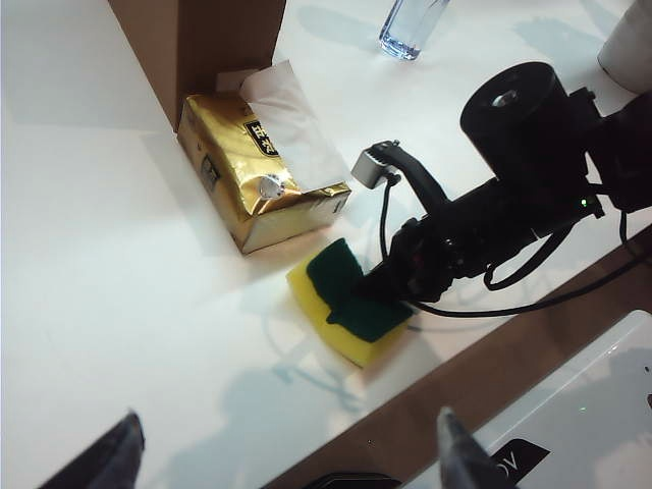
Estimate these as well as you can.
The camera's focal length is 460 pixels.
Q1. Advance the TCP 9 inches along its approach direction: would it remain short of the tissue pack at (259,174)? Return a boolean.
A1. true

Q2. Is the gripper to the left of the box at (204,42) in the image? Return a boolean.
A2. false

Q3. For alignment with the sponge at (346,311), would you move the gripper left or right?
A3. right

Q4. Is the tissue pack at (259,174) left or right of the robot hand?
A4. left

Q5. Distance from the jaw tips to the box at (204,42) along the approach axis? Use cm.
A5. about 33.7 centimetres

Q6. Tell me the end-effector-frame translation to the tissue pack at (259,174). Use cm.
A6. 5.4 centimetres to the left, 5.1 centimetres down and 28.9 centimetres forward

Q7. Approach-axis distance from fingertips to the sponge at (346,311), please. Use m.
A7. about 0.241 metres

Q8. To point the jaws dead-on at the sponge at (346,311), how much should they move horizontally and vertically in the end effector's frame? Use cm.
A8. 1.7 centimetres to the right and 15.2 centimetres down

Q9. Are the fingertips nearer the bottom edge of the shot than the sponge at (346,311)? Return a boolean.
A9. true

